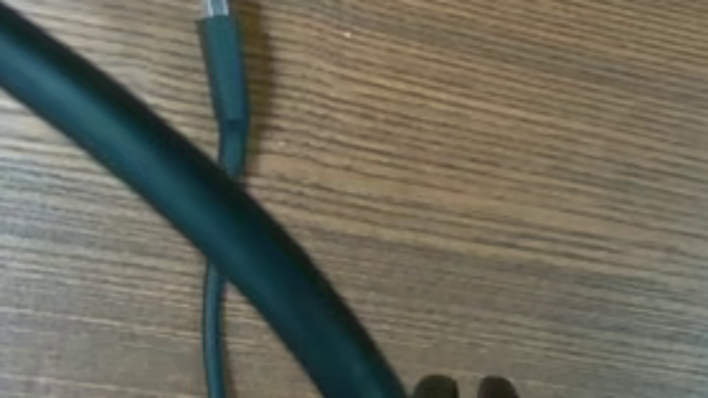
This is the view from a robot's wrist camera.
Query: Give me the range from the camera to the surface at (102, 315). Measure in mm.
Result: I'd estimate 211 mm.
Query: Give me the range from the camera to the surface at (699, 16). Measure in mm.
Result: I'd estimate 225 mm.
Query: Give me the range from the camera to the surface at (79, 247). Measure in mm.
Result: I'd estimate 210 mm.
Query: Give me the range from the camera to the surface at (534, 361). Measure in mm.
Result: I'd estimate 221 mm.
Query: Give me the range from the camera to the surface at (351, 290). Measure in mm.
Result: I'd estimate 216 mm.
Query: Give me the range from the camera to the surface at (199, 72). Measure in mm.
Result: I'd estimate 213 mm.
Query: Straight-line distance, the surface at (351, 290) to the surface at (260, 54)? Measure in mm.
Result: roughly 65 mm
